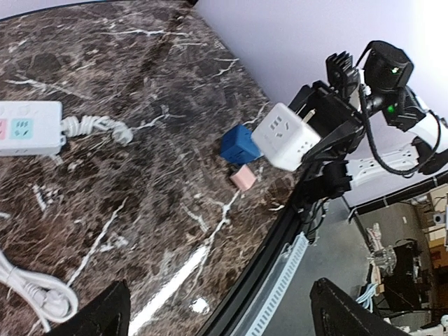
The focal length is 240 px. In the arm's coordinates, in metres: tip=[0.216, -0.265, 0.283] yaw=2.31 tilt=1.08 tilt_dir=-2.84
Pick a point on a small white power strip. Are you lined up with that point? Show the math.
Small white power strip: pixel (30, 124)
Where the gripper would land if lowered vertically: (102, 284)
Error right in the image ~ -0.157 m
Error up in the image ~ 0.189 m
Image right, in the arm's axes = (cos(yaw), sin(yaw)) = (cos(2.31), sin(2.31)) = (-0.674, 0.739)
Image up, in the arm's axes = (-sin(yaw), cos(yaw)) = (-0.739, -0.674)
Move = error right * image right + error up * image up = -0.157 * (-0.674, 0.739) + 0.189 * (-0.739, -0.674) = (-0.034, -0.243) m
New position = tip + move = (0.216, -0.265) + (-0.034, -0.243) = (0.182, -0.508) m
Distance to move = sqrt((-0.034)**2 + (-0.243)**2) = 0.245 m
Lined up (within 0.02 m)? 0.245 >= 0.02, so no
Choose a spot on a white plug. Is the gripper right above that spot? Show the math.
White plug: pixel (283, 138)
Where the gripper would land if lowered vertically: (102, 284)
Error right in the image ~ 0.117 m
Error up in the image ~ 0.155 m
Image right, in the arm's axes = (cos(yaw), sin(yaw)) = (cos(2.31), sin(2.31)) = (-0.674, 0.739)
Image up, in the arm's axes = (-sin(yaw), cos(yaw)) = (-0.739, -0.674)
Move = error right * image right + error up * image up = 0.117 * (-0.674, 0.739) + 0.155 * (-0.739, -0.674) = (-0.193, -0.018) m
New position = tip + move = (0.216, -0.265) + (-0.193, -0.018) = (0.023, -0.283) m
Distance to move = sqrt((-0.193)**2 + (-0.018)**2) = 0.194 m
Lined up (within 0.02 m)? 0.194 >= 0.02, so no
